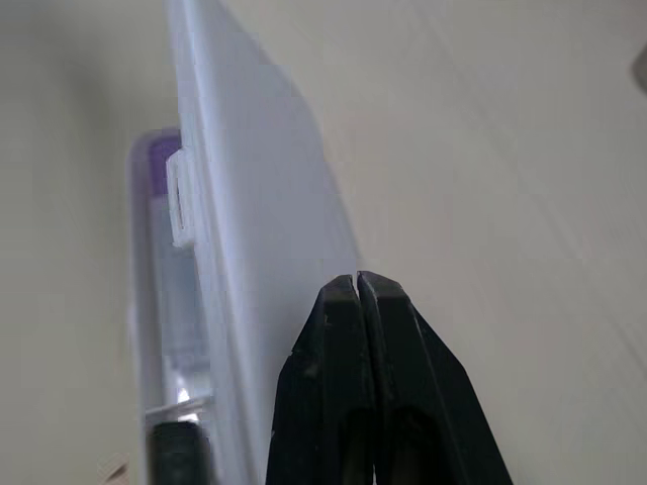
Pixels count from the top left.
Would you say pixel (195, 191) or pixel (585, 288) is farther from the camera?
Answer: pixel (585, 288)
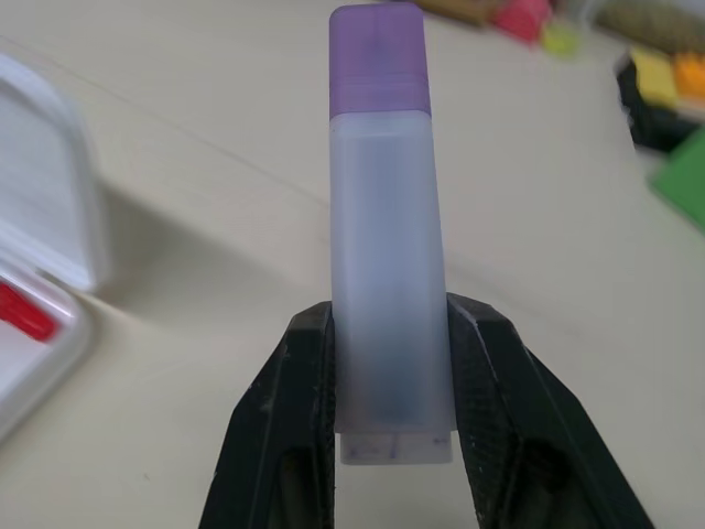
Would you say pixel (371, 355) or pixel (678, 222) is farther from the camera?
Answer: pixel (678, 222)
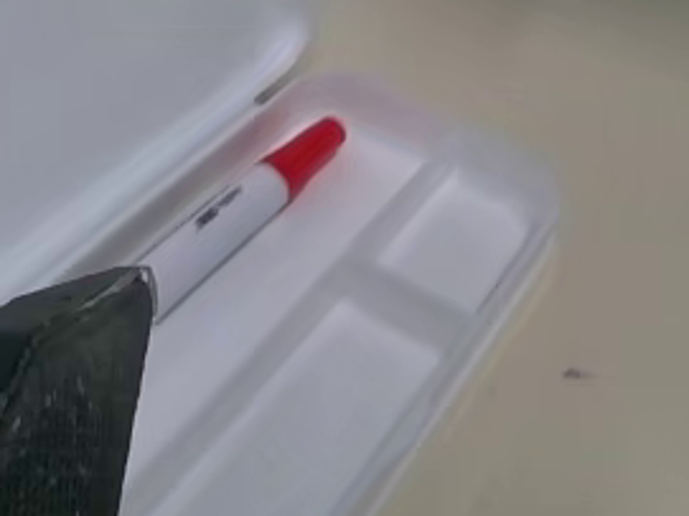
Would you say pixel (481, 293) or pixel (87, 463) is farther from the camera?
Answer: pixel (481, 293)
